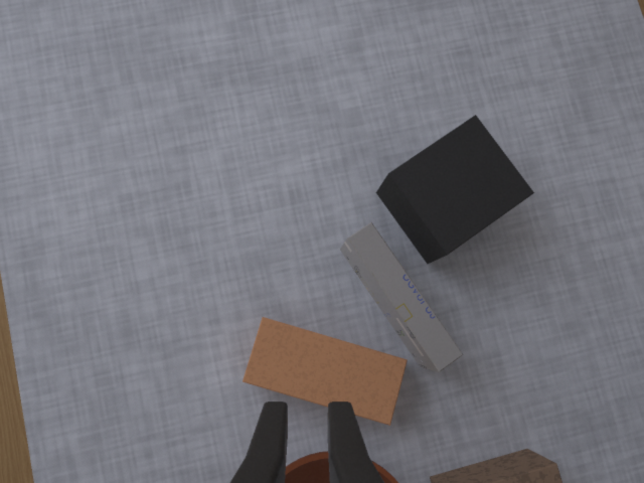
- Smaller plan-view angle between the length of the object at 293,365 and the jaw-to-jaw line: 16 deg
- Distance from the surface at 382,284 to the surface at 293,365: 84 millimeters
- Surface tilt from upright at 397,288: 90 deg
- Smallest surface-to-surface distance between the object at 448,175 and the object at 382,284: 29 millimeters
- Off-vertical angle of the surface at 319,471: 50 deg
